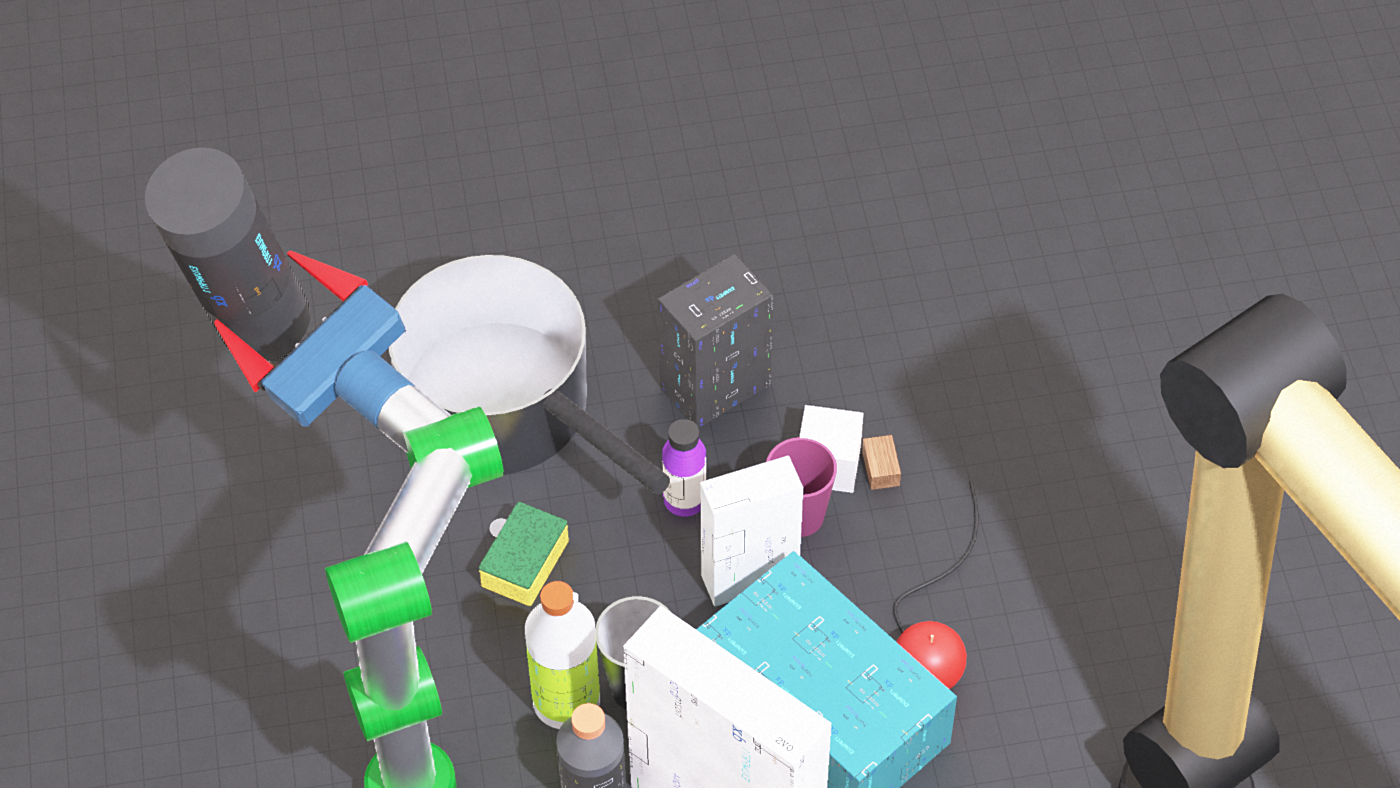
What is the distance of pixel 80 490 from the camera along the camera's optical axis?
293.7 centimetres

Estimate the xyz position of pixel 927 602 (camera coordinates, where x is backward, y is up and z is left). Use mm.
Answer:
(-2856, -208, -227)

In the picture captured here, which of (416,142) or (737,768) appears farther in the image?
(416,142)

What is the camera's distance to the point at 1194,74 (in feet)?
10.650

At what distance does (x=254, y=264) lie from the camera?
254.1cm

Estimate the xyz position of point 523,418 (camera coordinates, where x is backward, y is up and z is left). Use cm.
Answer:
(-286.8, -2.4, 17.6)

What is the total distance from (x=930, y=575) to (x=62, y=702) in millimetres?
864

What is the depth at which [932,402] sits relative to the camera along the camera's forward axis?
2993 millimetres

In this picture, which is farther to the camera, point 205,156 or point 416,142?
point 416,142

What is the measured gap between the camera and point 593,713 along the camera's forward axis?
2.626 m

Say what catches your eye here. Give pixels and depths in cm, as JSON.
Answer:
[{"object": "bottle", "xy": [561, 655], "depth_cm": 266.2}]

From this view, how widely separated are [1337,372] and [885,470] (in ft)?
2.589

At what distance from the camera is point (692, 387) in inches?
114.97

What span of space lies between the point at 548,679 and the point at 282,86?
2.904 feet

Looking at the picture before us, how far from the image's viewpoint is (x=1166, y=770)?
2591 mm

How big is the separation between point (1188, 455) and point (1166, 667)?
0.829ft

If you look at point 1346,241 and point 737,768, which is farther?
point 1346,241

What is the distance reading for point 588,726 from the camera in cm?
261.8
